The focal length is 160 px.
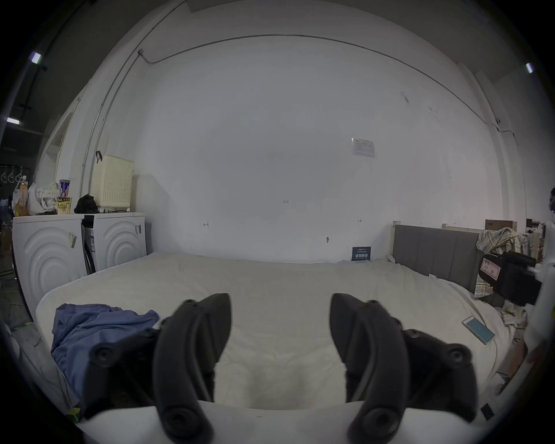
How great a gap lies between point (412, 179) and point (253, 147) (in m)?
1.506

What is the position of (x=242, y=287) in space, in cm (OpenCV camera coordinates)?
(-16.7, 30.5, 72.3)

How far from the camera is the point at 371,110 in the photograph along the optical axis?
118.6 cm

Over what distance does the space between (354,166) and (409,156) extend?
69.6 centimetres

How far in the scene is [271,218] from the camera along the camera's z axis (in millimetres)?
1258

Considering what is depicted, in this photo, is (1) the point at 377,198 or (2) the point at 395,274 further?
(1) the point at 377,198

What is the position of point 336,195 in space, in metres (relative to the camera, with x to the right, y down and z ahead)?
(0.464, -0.216, 1.241)

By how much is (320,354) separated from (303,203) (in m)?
1.046

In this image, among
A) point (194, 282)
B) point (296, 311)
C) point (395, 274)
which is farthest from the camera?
point (395, 274)

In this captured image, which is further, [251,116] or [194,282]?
[251,116]

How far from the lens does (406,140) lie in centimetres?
118.8

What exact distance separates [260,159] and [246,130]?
0.979 ft

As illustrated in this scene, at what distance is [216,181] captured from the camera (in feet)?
4.132

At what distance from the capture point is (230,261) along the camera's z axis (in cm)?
112.4

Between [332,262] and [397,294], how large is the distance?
2.284ft

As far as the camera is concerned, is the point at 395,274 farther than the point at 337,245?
No

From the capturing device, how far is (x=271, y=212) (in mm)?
1256

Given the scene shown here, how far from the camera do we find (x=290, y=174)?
4.076 ft

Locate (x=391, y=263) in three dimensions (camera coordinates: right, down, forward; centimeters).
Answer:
(86.6, 31.5, 103.5)

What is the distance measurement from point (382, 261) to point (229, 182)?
1.393 m

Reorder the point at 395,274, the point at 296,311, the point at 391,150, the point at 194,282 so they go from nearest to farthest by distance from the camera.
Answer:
the point at 296,311 < the point at 194,282 < the point at 395,274 < the point at 391,150

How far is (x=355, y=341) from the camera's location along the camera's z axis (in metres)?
0.063

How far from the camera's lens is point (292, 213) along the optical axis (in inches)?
49.34
